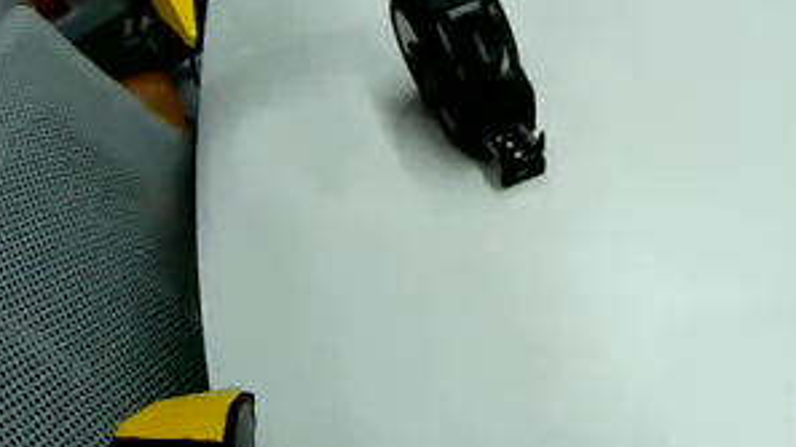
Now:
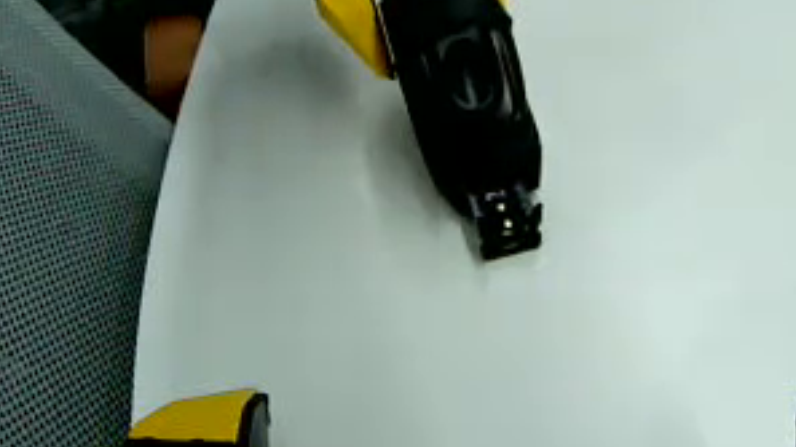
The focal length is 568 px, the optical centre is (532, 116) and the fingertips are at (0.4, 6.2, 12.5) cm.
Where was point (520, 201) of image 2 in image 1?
[524, 137]
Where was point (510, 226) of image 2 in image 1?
[520, 156]
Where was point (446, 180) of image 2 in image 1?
[461, 132]
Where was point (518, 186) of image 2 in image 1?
[521, 126]
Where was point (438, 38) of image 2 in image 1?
[448, 9]
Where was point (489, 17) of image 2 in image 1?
out of view
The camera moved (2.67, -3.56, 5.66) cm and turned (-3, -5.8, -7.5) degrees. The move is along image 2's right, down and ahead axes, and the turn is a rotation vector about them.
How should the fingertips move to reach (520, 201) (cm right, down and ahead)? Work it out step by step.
Match in image 1: (524, 137)
Lens distortion: small
Without the rotation = (524, 137) rotated by (3, 5.8, 7.5) degrees = (581, 110)
Parallax in y = 110 − 201 = -91 px
Pixels from centre = 110 − 116 = -6 px
Depth = (focal length × move down − pixels from centre × move ahead) / parallax = (568 × (-3.56) − (-6) × 5.66) / (-91) = (-2022.08 − (-33.96)) / (-91) = -1988.12 / (-91) = 21.8 cm
Right of the camera = (x − centre x) × depth / focal length = (520 − 532) × 21.8 / 568 = -0.5 cm
Down from the camera = (y − centre y) × depth / focal length = (201 − 116) × 21.8 / 568 = 3.3 cm
Offset = (right, down, depth) − fingertips = (-0.5, 3.3, 21.8) − (0.4, 6.2, 12.5) = (-0.9, -2.9, 9.3) cm
Between the fingers? no
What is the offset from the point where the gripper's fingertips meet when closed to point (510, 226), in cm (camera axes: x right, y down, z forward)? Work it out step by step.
Match in image 1: (520, 156)
Lens distortion: small
Without the rotation = (520, 156) rotated by (3, 5.8, 7.5) degrees = (574, 128)
Parallax in y = 128 − 226 = -98 px
Pixels from centre = 128 − 116 = 12 px
Depth = (focal length × move down − pixels from centre × move ahead) / parallax = (568 × (-3.56) − 12 × 5.66) / (-98) = (-2022.08 − 67.92) / (-98) = -2090 / (-98) = 21.3 cm
Right of the camera = (x − centre x) × depth / focal length = (510 − 532) × 21.3 / 568 = -0.8 cm
Down from the camera = (y − centre y) × depth / focal length = (226 − 116) × 21.3 / 568 = 4.1 cm
Offset = (right, down, depth) − fingertips = (-0.8, 4.1, 21.3) − (0.4, 6.2, 12.5) = (-1.2, -2.1, 8.8) cm
Between the fingers? no
